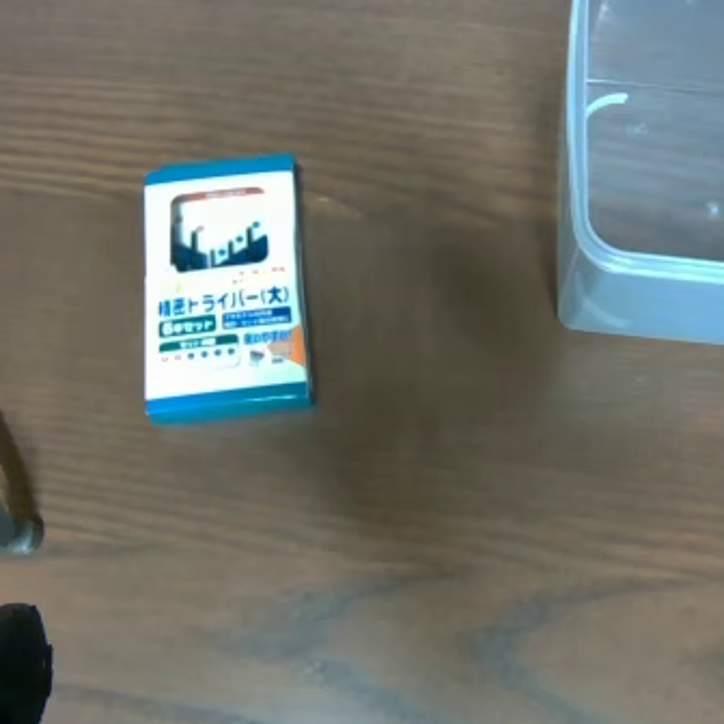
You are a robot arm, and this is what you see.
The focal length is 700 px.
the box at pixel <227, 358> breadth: 77mm
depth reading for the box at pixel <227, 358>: 331mm
